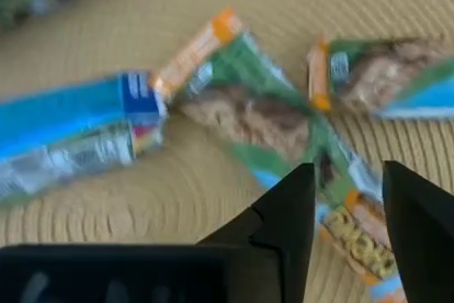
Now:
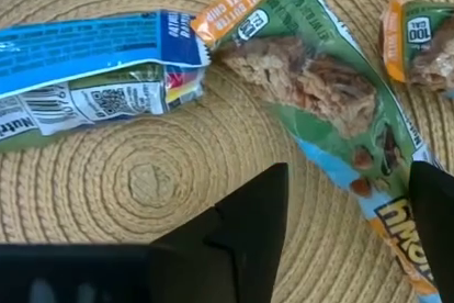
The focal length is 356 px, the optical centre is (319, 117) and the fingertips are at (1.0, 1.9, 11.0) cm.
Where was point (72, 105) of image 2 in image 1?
[51, 164]
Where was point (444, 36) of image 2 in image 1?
[360, 68]
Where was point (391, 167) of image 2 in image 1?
[328, 181]
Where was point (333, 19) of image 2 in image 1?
[267, 65]
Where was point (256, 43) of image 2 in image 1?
[205, 92]
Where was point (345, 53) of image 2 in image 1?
[281, 92]
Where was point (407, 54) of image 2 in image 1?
[331, 86]
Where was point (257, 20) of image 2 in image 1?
[204, 73]
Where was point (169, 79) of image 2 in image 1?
[134, 131]
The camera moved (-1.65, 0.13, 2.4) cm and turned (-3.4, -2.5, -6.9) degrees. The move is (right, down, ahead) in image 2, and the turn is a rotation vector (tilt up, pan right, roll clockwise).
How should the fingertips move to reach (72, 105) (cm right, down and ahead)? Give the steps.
In image 1: (51, 164)
Lens distortion: small
Without the rotation = (51, 164) rotated by (3.4, 2.5, 6.9) degrees = (73, 111)
Disparity in y = 111 − 105 = 6 px, too small to triangulate
Depth ≈ 10.8 cm
Right of the camera = (x − centre x) × depth / focal length = (72 − 319) × 10.8 / 356 = -7.5 cm
Down from the camera = (y − centre y) × depth / focal length = (105 − 117) × 10.8 / 356 = -0.4 cm
From the fingertips = (right, down, depth) − fingertips = (-7.5, -0.4, 10.8) − (1.0, 1.9, 11.0) = (-8.5, -2.3, -0.2) cm
Would the fingertips close on that exact spot? no
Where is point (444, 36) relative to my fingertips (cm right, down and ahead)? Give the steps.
In image 1: (360, 68)
Lens distortion: small
Without the rotation = (360, 68) rotated by (3.4, 2.5, 6.9) degrees = (383, 52)
Disparity in x = 383 − 444 = -61 px
Pixels from centre = 383 − 319 = 64 px
Depth = (focal length × move right − pixels from centre × move ahead) / disparity = (356 × (-1.65) − 64 × 2.4) / (-61) = (-587.4 − 153.6) / (-61) = -741 / (-61) = 12.1 cm
Right of the camera = (x − centre x) × depth / focal length = (444 − 319) × 12.1 / 356 = 4.2 cm
Down from the camera = (y − centre y) × depth / focal length = (36 − 117) × 12.1 / 356 = -2.8 cm
From the fingertips = (right, down, depth) − fingertips = (4.2, -2.8, 12.1) − (1.0, 1.9, 11.0) = (3.2, -4.7, 1.1) cm
Would the fingertips close on that exact spot? no
